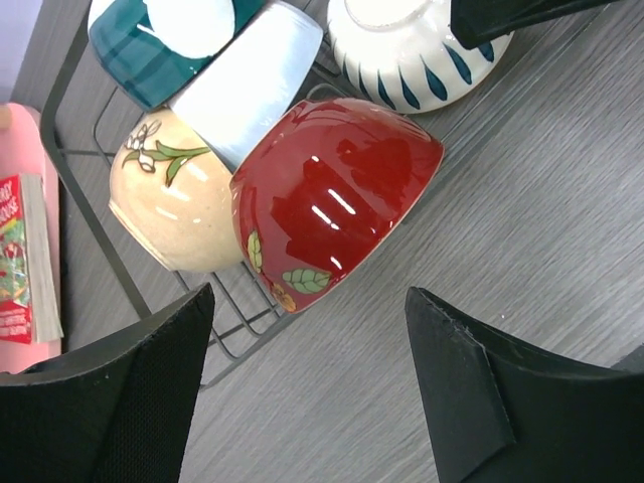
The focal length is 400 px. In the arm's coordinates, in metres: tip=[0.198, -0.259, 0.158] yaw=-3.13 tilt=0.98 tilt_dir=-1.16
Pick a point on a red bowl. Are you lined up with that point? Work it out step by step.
Red bowl: at (327, 185)
Going straight down, the gripper lands at: (322, 290)
Offset right in the picture ≈ 0.004 m
Offset up in the picture ≈ 0.040 m
Picture right, in the arm's axes = (cos(yaw), sin(yaw)) = (cos(-3.13), sin(-3.13)) = (-1.000, -0.012)
Picture up, in the arm's axes = (-sin(yaw), cos(yaw)) = (0.012, -1.000)
Move = offset right × picture right + offset up × picture up = 0.004 × (-1.000, -0.012) + 0.040 × (0.012, -1.000) = (-0.004, -0.040) m
Target = tip + move = (0.198, -0.259) + (-0.004, -0.040) = (0.194, -0.299) m
Distance to move = √((-0.004)² + (-0.040)²) = 0.040 m
Lined up (within 0.02 m)? 0.040 ≥ 0.02, so no
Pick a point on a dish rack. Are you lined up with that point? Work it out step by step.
Dish rack: at (325, 83)
Going straight down, the gripper lands at: (322, 290)
Offset right in the picture ≈ -0.069 m
Offset up in the picture ≈ 0.140 m
Picture right, in the arm's axes = (cos(yaw), sin(yaw)) = (cos(-3.13), sin(-3.13)) = (-1.000, -0.012)
Picture up, in the arm's axes = (-sin(yaw), cos(yaw)) = (0.012, -1.000)
Move = offset right × picture right + offset up × picture up = -0.069 × (-1.000, -0.012) + 0.140 × (0.012, -1.000) = (0.071, -0.139) m
Target = tip + move = (0.198, -0.259) + (0.071, -0.139) = (0.269, -0.398) m
Distance to move = √(0.071² + (-0.139)²) = 0.156 m
Lined up (within 0.02 m)? 0.156 ≥ 0.02, so no
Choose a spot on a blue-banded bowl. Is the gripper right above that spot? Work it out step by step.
Blue-banded bowl: at (396, 49)
Going straight down, the gripper lands at: (322, 290)
Offset right in the picture ≈ 0.010 m
Offset up in the picture ≈ 0.116 m
Picture right, in the arm's axes = (cos(yaw), sin(yaw)) = (cos(-3.13), sin(-3.13)) = (-1.000, -0.012)
Picture up, in the arm's axes = (-sin(yaw), cos(yaw)) = (0.012, -1.000)
Move = offset right × picture right + offset up × picture up = 0.010 × (-1.000, -0.012) + 0.116 × (0.012, -1.000) = (-0.009, -0.116) m
Target = tip + move = (0.198, -0.259) + (-0.009, -0.116) = (0.189, -0.375) m
Distance to move = √((-0.009)² + (-0.116)²) = 0.116 m
Lined up (within 0.02 m)? 0.116 ≥ 0.02, so no
